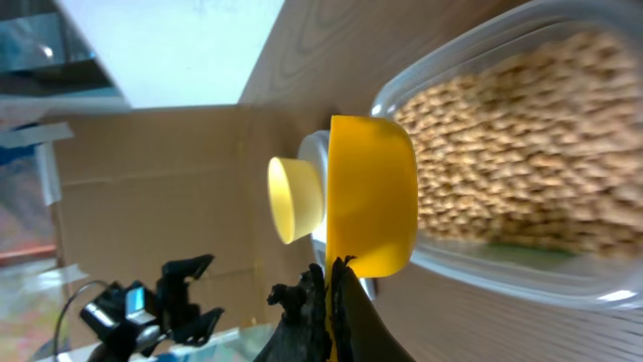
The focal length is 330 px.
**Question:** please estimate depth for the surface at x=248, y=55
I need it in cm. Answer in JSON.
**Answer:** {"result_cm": 79.6}

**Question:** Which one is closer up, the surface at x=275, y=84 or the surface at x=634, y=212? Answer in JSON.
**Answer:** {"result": "surface at x=634, y=212"}

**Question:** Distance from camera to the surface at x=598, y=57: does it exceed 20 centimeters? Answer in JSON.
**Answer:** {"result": false}

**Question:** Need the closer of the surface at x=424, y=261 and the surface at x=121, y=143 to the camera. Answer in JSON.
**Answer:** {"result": "surface at x=424, y=261"}

